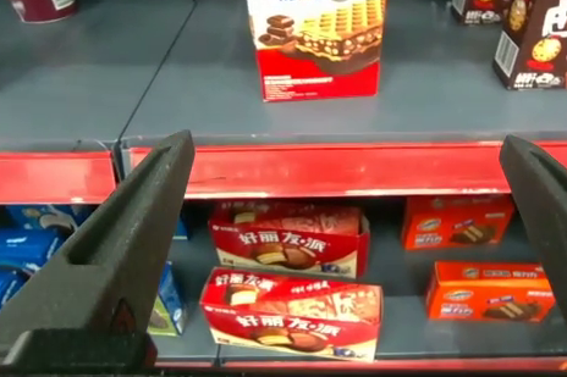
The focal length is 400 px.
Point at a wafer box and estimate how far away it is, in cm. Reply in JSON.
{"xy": [314, 17], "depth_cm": 30.6}
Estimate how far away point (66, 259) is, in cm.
7.5
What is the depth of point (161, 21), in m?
0.471
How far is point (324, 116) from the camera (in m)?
0.337
